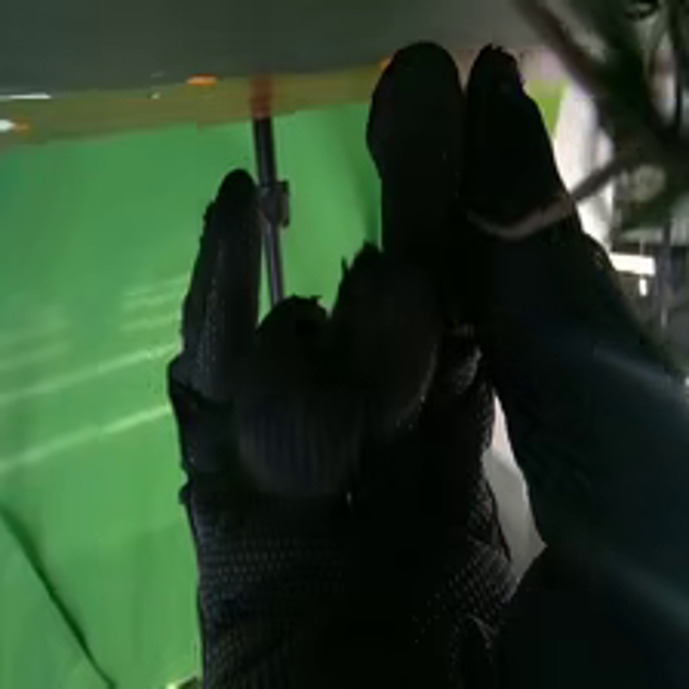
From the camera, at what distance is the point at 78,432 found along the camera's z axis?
1043 mm

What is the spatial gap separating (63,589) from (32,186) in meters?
0.690

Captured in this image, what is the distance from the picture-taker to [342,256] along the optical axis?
126.0 cm

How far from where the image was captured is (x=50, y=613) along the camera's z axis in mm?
1073

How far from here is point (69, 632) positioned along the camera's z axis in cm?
110.1

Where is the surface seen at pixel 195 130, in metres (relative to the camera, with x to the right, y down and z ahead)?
(-0.473, -0.369, 1.074)

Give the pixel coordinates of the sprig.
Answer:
(576,192)

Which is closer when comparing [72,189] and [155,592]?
[72,189]

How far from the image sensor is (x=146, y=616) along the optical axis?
119.0 centimetres

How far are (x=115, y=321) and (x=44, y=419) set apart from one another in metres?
0.247

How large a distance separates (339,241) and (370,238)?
0.387 ft

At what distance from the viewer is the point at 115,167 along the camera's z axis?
1.001m

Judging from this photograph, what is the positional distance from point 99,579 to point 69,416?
1.058ft

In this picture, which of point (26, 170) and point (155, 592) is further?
point (155, 592)

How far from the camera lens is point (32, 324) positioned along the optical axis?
38.16 inches

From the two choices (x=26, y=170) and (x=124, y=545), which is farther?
(x=124, y=545)

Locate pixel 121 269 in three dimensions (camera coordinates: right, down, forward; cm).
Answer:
(-68.0, -12.3, 103.7)

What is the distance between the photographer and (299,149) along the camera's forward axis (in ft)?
3.823
